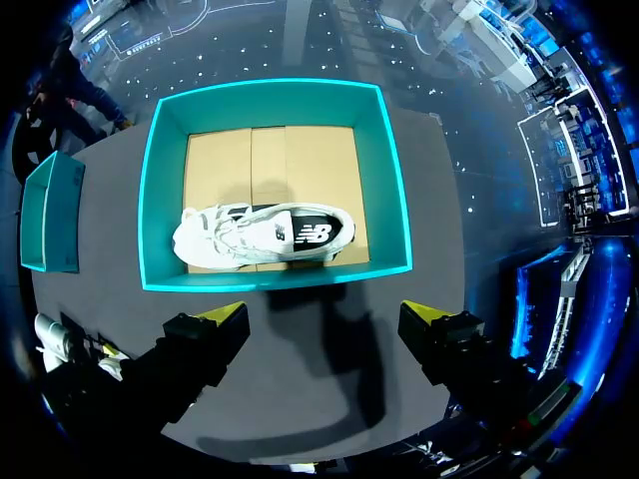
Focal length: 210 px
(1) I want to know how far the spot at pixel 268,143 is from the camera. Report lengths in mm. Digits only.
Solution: 381
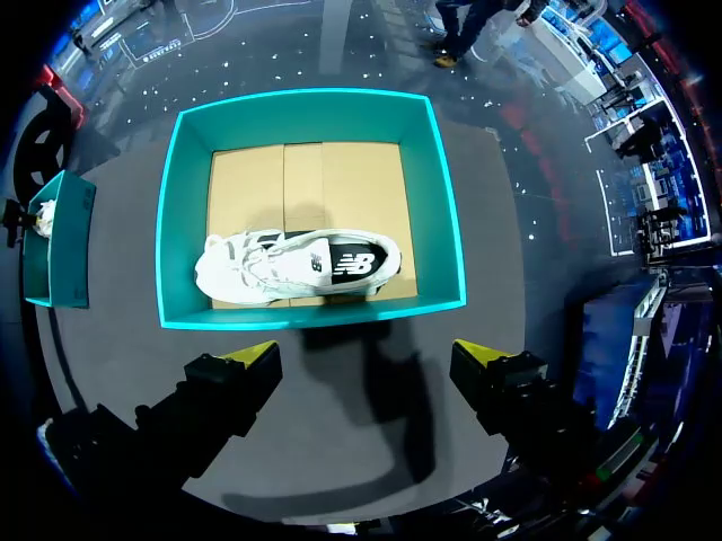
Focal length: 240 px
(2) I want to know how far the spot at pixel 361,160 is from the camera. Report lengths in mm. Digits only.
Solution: 399
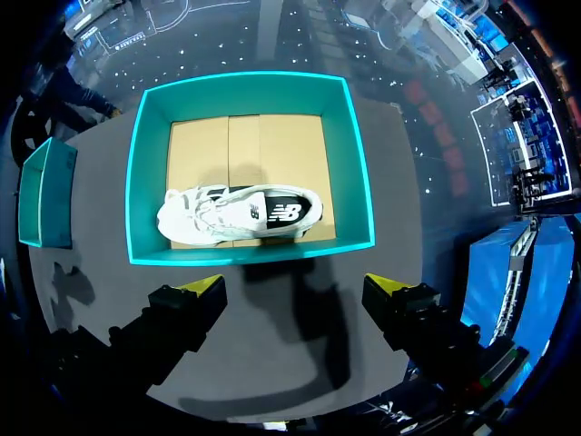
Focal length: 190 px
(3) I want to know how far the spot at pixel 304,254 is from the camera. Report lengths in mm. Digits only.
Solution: 247
